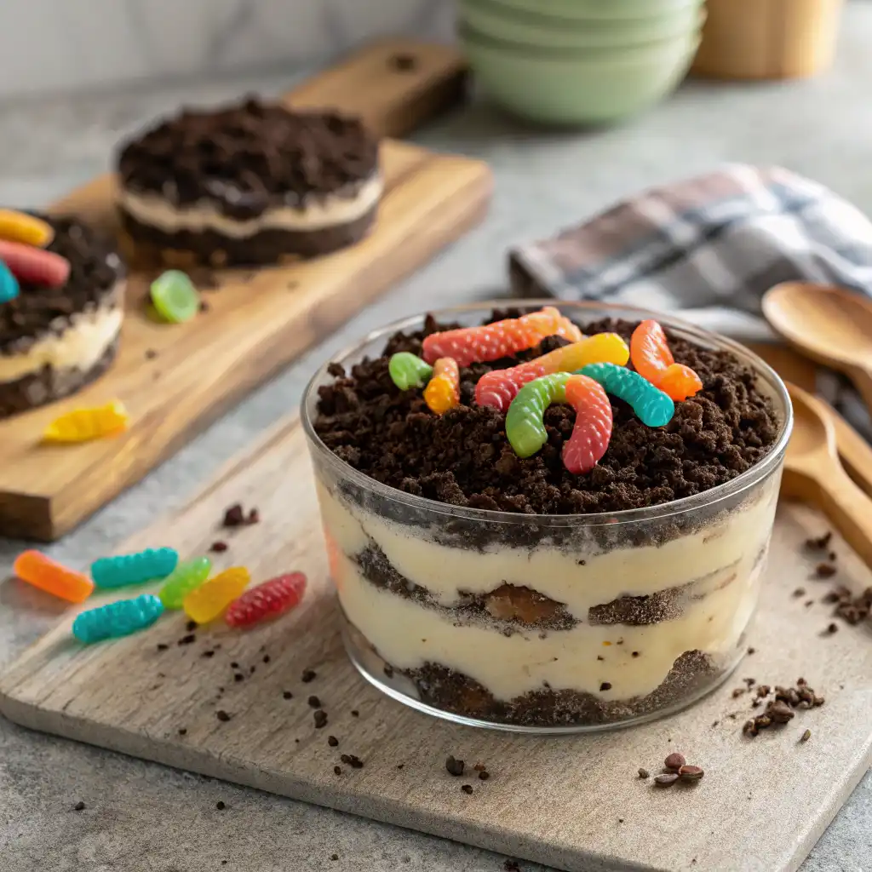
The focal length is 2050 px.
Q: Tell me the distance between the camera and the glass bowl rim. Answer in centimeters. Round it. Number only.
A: 59
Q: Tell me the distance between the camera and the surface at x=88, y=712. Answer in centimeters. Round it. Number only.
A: 64
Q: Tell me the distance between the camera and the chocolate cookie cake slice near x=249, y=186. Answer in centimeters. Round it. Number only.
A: 93
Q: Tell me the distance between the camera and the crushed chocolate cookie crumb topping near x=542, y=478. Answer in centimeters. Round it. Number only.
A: 60
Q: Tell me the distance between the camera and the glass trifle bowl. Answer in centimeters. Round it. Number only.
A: 60
